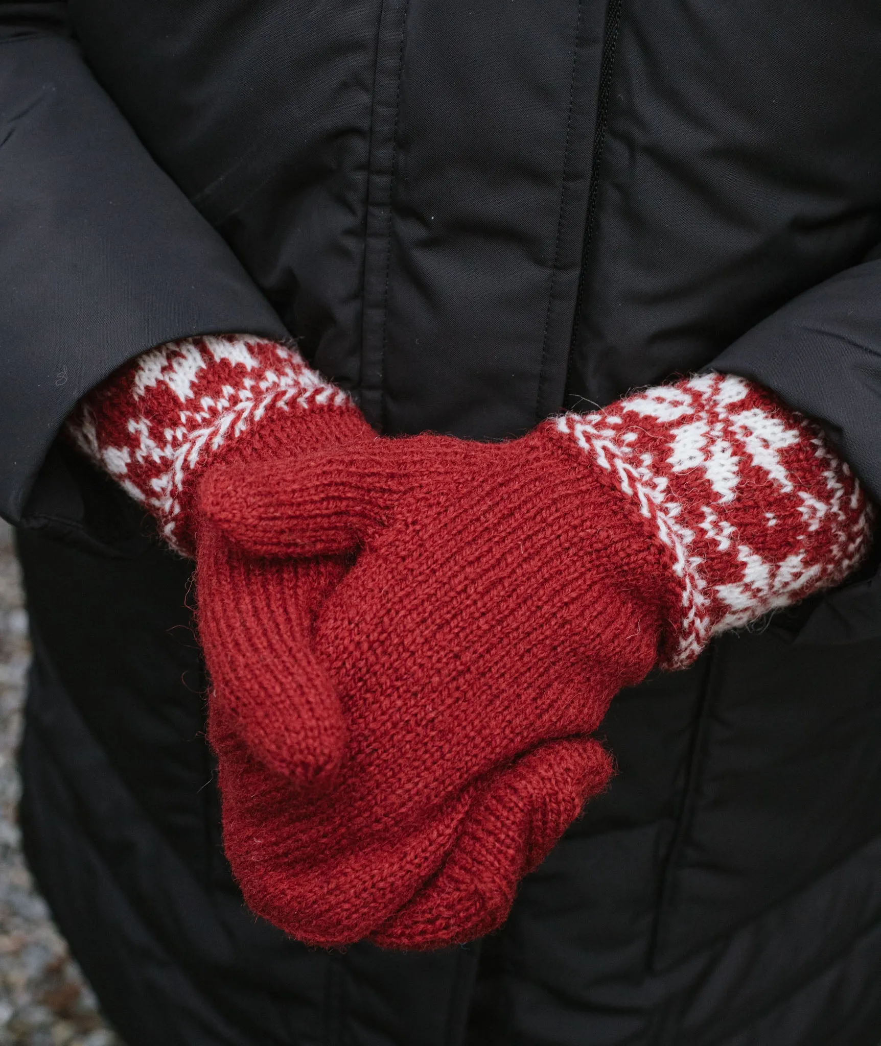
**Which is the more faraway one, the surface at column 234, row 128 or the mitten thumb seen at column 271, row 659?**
The surface at column 234, row 128.

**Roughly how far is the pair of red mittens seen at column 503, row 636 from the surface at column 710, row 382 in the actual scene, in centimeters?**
11.4 centimeters.

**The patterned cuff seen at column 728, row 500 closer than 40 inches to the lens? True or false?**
True.

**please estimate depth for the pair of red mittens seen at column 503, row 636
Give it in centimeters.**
44.7 centimeters.

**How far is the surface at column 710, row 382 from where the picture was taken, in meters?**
0.477 meters.

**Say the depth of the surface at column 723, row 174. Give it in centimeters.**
46.6 centimeters.

